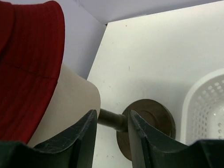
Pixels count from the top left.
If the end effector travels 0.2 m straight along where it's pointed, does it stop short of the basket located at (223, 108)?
No.
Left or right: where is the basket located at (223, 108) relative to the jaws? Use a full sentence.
The side of the gripper that the basket located at (223, 108) is on is the right.
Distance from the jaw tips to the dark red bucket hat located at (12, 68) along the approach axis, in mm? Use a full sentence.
The forward offset of the dark red bucket hat located at (12, 68) from the gripper's fingertips along the tool axis is 32 mm.
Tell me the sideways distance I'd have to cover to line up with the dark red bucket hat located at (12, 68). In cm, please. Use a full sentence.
The left/right gap between the gripper fingers and the dark red bucket hat located at (12, 68) measures 8.6 cm to the left.
